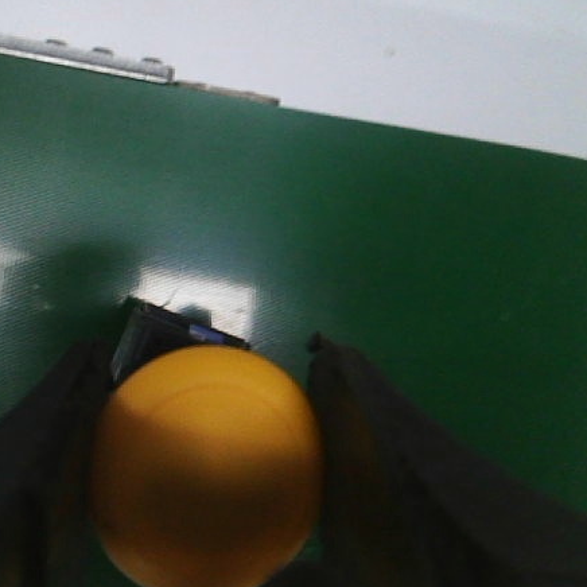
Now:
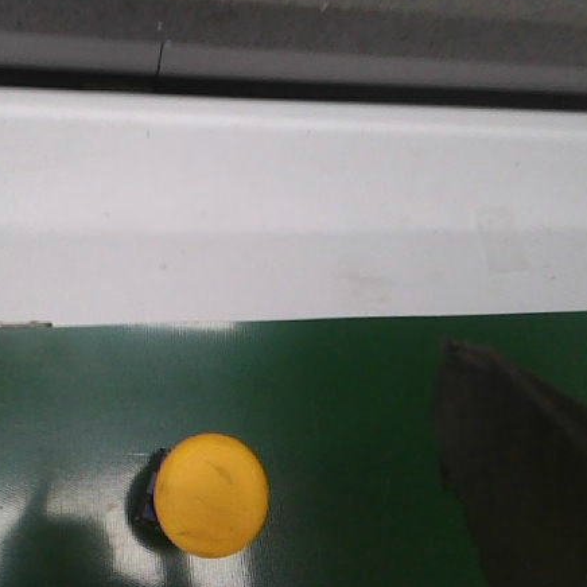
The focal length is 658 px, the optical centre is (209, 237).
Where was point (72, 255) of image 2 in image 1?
[270, 5]
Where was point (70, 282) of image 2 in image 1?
[263, 44]
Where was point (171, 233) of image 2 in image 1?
[409, 2]
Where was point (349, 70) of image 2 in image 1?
out of view
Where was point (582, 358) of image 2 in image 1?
out of view
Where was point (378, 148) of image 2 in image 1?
out of view
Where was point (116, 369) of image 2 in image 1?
[360, 188]
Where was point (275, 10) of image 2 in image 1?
out of view
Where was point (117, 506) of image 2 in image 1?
hidden
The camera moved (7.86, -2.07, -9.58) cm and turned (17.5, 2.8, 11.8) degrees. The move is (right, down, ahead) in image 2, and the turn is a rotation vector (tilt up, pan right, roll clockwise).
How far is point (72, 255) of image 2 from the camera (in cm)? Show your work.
Match in image 1: (270, 5)
Lens distortion: small
With the camera's turn undone = (270, 5) rotated by (-17.5, -2.8, -11.8) degrees = (209, 210)
Disparity in x = 209 − 72 = 137 px
Pixels from centre = 209 − 209 = 0 px
Depth = (focal length × move right − pixels from centre × move ahead) / disparity = (658 × 7.86 − 0 × (-9.58)) / 137 = (5171.88 − 0) / 137 = 5171.88 / 137 = 37.8 cm
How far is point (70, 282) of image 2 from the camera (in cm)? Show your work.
Match in image 1: (263, 44)
Lens distortion: small
With the camera's turn undone = (263, 44) rotated by (-17.5, -2.8, -11.8) degrees = (211, 246)
Disparity in x = 211 − 70 = 141 px
Pixels from centre = 211 − 209 = 2 px
Depth = (focal length × move right − pixels from centre × move ahead) / disparity = (658 × 7.86 − 2 × (-9.58)) / 141 = (5171.88 − (-19.16)) / 141 = 5191.04 / 141 = 36.8 cm
